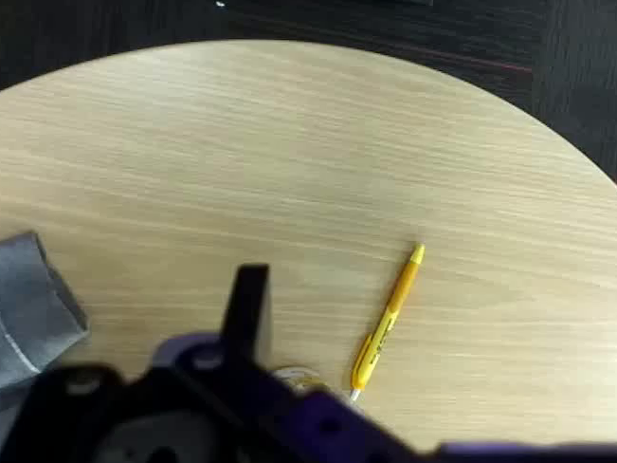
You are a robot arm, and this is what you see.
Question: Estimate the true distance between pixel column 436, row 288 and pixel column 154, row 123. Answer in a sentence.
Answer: The distance of pixel column 436, row 288 from pixel column 154, row 123 is about 26.0 cm.

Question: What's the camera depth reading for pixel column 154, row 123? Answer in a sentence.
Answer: Looking through the camera, pixel column 154, row 123 is about 50.4 cm away.

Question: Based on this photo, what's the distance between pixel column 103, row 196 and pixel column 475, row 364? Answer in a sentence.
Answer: The vector from pixel column 103, row 196 to pixel column 475, row 364 has a length of 33.5 cm.

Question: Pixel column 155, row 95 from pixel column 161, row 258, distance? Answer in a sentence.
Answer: Pixel column 161, row 258 lies at a distance from pixel column 155, row 95 of about 12.0 cm.

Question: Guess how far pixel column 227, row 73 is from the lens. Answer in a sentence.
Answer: Along the camera's viewing axis, pixel column 227, row 73 is 50.8 cm out.

